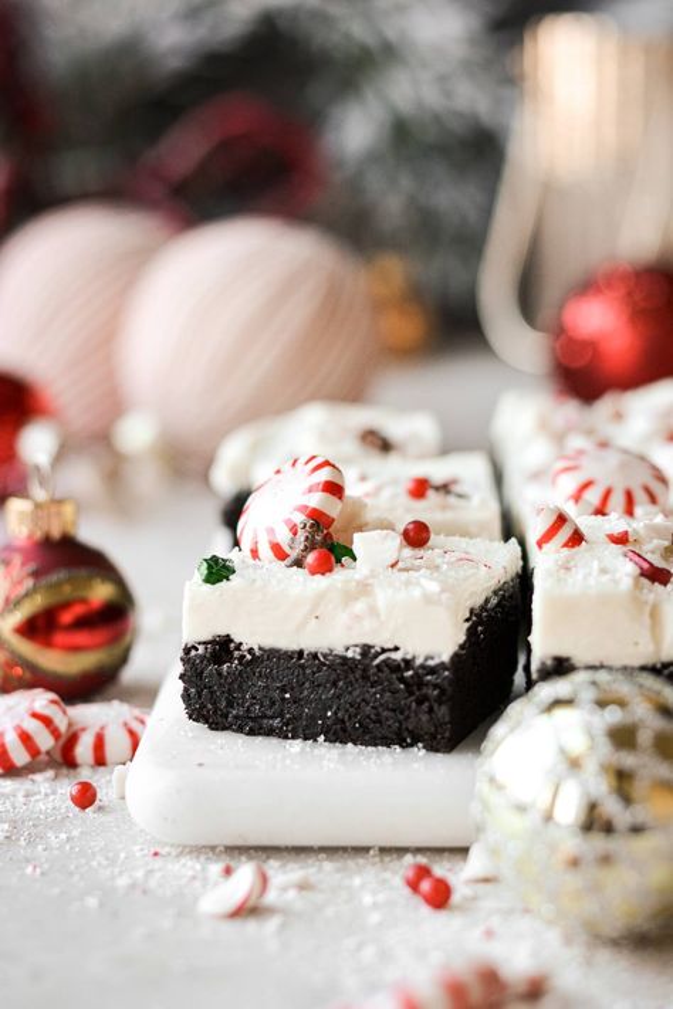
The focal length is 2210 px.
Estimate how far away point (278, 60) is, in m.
0.85
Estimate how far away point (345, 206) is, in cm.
86.3
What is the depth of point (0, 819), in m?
0.41
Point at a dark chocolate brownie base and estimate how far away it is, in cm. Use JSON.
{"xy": [359, 687], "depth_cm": 40.0}
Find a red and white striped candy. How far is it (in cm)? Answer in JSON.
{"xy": [608, 481], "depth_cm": 44.7}
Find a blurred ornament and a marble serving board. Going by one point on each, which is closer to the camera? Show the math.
Blurred ornament: pixel (244, 331), depth: about 63.2 cm
Marble serving board: pixel (294, 788), depth: about 39.2 cm
Depths: 39.2 < 63.2
Closer to the camera: marble serving board
